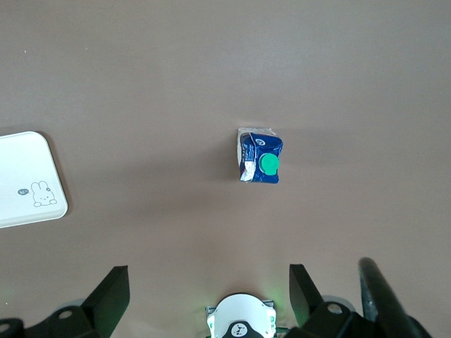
1. What's the lateral misalignment of the milk @ (260, 155) relative to the jaws? Reply in plain English.
It comes to 7 centimetres to the right.
2. After going 65 centimetres forward, am I still short of the milk @ (260, 155)? Return a boolean.
False
